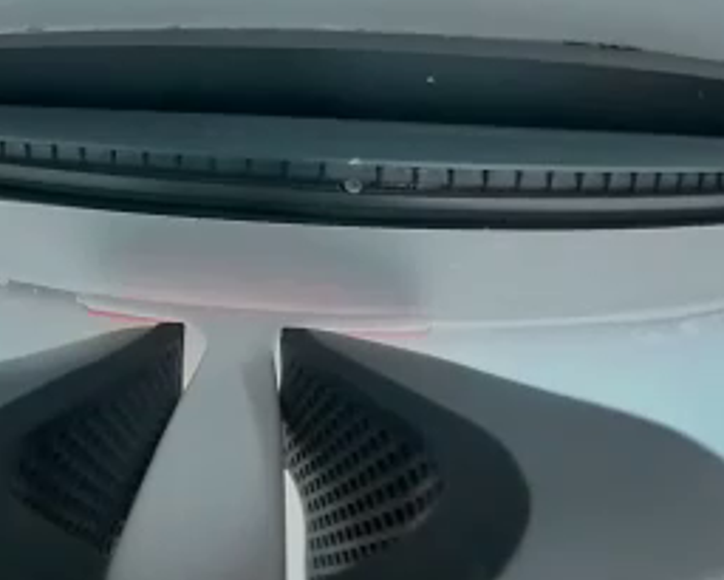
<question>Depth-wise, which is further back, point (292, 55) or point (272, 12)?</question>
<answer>Point (272, 12)</answer>
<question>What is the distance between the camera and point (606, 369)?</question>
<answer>8.5 inches</answer>
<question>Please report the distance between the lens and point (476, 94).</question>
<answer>7.2 inches</answer>
